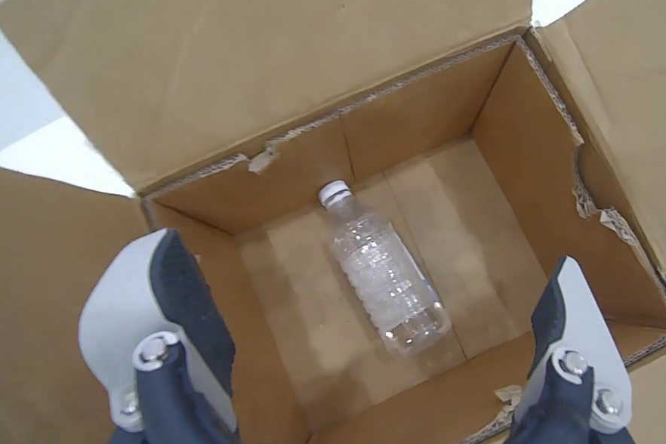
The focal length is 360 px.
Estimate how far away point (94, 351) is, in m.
0.09
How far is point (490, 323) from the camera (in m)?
0.38
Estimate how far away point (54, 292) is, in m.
0.16
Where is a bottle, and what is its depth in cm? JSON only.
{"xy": [387, 285], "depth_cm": 35.0}
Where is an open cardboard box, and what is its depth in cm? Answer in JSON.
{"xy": [263, 29], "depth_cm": 21.1}
